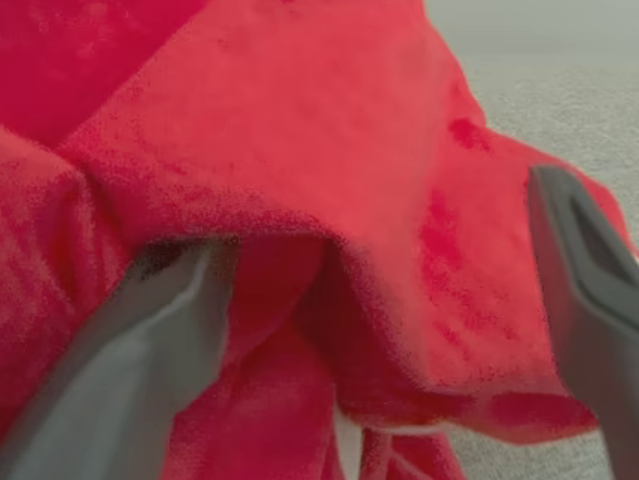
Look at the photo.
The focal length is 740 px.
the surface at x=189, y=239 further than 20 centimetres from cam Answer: No.
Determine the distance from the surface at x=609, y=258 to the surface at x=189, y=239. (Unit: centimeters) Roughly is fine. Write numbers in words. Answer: Five centimetres.
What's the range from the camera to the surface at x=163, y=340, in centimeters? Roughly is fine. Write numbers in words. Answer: Eight centimetres.
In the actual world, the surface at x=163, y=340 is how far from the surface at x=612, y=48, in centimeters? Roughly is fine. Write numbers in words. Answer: Ninety-eight centimetres.
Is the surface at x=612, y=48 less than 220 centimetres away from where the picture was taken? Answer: Yes.
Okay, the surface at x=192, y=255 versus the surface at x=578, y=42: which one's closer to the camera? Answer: The surface at x=192, y=255.
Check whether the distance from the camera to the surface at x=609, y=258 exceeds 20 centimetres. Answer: No.
